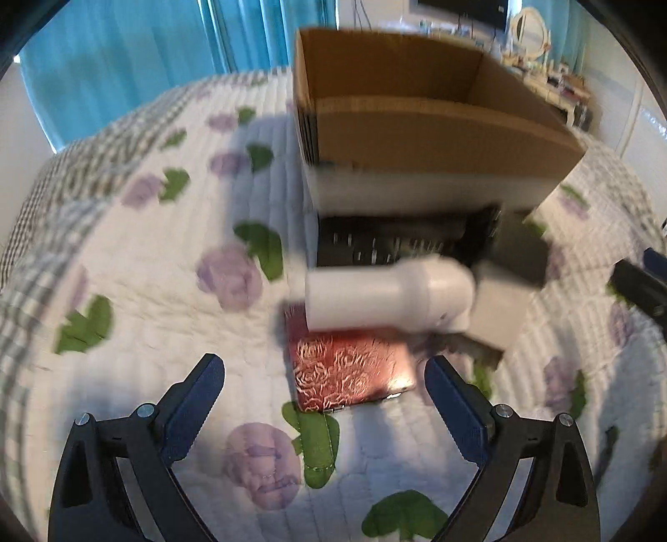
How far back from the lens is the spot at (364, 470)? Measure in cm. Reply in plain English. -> It's 10.2 centimeters away.
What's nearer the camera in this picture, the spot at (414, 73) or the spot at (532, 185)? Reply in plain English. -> Should be the spot at (532, 185).
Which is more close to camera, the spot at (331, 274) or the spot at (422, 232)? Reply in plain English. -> the spot at (331, 274)
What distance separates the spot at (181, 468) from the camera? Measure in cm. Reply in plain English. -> That's 8.7 centimeters.
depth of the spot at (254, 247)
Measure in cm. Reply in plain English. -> Its depth is about 16.2 centimeters.
